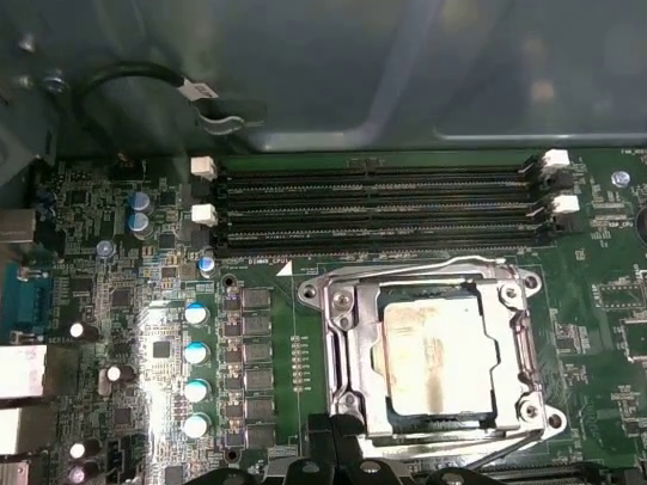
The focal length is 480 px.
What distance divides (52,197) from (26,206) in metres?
0.011

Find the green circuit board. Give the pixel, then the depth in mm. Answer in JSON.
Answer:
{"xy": [640, 309], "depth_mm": 206}

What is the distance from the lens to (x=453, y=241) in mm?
204

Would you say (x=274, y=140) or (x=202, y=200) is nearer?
(x=202, y=200)

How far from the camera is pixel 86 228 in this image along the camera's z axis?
0.191m

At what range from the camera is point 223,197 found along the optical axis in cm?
18.9

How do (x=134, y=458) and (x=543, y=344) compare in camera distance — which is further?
(x=543, y=344)

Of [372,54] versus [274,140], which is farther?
[274,140]

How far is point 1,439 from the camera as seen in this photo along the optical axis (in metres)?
0.142

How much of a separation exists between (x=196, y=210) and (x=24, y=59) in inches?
2.85

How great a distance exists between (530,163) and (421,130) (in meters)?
0.050

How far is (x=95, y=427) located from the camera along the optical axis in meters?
0.170

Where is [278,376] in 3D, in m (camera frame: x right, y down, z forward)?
(-0.018, 0.052, 0.183)

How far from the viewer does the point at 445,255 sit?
0.665 ft

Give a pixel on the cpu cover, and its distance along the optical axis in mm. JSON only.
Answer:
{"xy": [431, 295], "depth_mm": 194}

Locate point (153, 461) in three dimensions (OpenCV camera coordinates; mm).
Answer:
(-63, 81, 169)

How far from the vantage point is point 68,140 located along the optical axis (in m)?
0.183

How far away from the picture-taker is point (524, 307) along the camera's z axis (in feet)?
0.640

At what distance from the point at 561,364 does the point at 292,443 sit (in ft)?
0.373
